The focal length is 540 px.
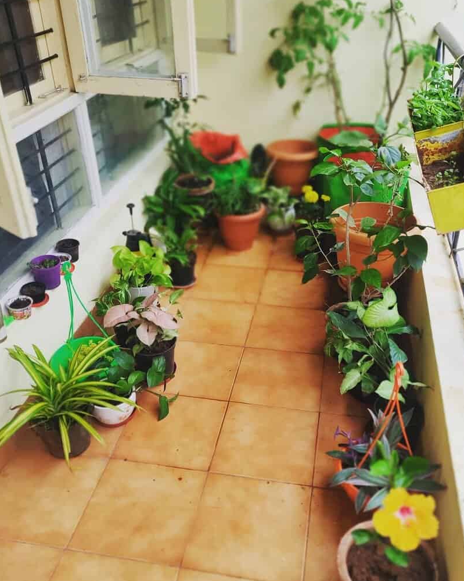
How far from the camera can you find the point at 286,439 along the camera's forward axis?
2.19 metres

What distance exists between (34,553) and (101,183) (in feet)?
6.19

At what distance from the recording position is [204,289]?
3.16 meters

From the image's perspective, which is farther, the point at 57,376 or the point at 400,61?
the point at 400,61

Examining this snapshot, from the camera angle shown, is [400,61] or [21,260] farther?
[400,61]

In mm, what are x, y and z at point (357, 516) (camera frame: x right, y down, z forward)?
(441, 792, 1875)

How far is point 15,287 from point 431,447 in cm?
172

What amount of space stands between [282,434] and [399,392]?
0.50 m

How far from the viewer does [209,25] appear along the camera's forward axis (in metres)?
3.56

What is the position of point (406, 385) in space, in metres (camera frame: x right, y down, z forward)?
(0.66, 0.36, 2.02)

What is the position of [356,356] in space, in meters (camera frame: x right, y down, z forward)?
(0.53, 0.28, 2.31)

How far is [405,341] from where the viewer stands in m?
2.50

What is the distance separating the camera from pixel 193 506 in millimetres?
1949

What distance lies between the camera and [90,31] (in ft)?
8.23

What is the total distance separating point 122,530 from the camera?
1880 millimetres

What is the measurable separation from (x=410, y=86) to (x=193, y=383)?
96.2 inches

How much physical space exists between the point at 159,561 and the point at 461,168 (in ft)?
5.34

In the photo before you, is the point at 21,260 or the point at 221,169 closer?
the point at 21,260

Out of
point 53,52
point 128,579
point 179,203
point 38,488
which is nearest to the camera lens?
point 128,579

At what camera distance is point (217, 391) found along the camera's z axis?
2.44 metres

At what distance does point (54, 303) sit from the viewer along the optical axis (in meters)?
2.41

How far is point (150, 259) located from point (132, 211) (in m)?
0.45

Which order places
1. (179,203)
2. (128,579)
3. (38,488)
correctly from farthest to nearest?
(179,203)
(38,488)
(128,579)
